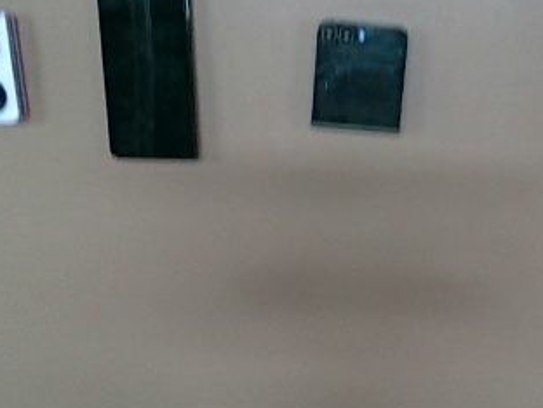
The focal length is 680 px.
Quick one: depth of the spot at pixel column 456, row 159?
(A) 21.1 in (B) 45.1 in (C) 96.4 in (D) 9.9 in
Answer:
A
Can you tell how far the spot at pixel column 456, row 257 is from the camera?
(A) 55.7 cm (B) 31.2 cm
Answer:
A
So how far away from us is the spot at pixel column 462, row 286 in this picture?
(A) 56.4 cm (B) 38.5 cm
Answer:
A
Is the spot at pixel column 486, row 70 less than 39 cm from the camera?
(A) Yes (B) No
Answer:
B
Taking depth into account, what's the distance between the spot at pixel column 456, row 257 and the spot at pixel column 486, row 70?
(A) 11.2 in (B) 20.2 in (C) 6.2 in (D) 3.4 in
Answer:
C
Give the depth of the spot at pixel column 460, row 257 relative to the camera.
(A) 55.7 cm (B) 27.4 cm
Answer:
A
